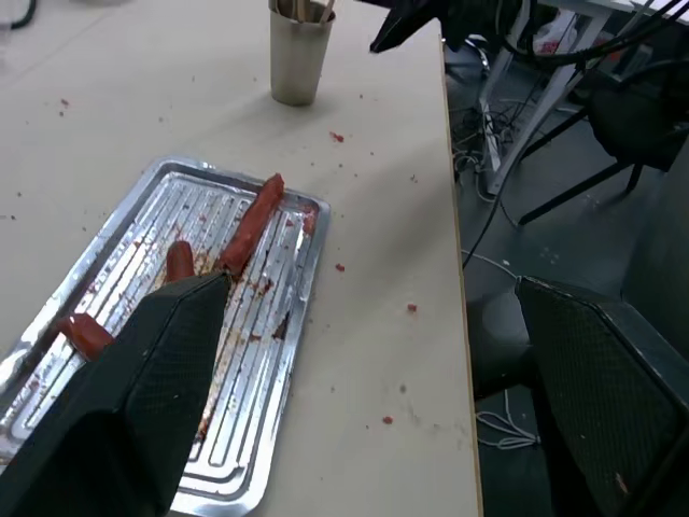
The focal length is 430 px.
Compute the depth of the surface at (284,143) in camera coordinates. 40 cm.
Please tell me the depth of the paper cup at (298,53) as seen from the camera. 39 cm.
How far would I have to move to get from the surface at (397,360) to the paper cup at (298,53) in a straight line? 29 cm.
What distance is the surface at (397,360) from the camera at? 28 cm.
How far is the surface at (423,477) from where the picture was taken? 23 cm.
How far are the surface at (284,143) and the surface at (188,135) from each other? 9 cm.
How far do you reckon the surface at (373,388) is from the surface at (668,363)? 21 cm.
